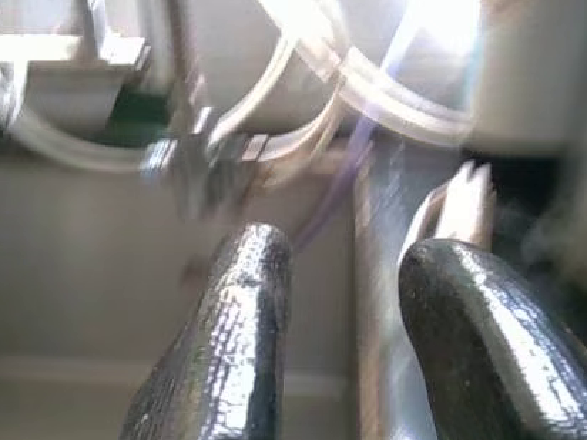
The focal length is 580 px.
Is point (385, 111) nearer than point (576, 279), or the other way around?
point (576, 279)

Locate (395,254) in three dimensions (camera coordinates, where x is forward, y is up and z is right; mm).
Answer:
(290, -17, 51)

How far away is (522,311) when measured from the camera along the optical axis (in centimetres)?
7.0

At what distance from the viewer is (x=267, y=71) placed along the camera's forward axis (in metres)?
0.441

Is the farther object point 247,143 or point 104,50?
point 104,50

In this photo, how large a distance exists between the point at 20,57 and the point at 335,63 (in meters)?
0.244

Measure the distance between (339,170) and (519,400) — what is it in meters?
0.361

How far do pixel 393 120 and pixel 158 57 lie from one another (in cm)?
19.1

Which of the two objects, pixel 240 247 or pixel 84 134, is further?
pixel 84 134

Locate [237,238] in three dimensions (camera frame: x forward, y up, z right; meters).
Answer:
(0.096, -0.003, -0.010)

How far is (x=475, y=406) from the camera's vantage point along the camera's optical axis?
0.228ft

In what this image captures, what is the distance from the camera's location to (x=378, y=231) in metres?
0.313

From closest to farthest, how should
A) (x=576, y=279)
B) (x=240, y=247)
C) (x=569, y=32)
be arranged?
(x=240, y=247) < (x=576, y=279) < (x=569, y=32)

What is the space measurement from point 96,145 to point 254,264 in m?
0.397

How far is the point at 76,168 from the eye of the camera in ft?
1.488

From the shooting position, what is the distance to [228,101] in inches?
18.53

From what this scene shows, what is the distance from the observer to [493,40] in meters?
0.314

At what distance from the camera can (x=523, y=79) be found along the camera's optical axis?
31.6cm

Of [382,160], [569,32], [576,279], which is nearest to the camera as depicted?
[576,279]

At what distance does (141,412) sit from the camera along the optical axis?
6.0 cm

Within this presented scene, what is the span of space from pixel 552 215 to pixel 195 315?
0.259 metres

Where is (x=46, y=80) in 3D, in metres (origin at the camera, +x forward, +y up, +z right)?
(0.440, 0.110, -0.196)

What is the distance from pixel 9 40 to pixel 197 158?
261 mm
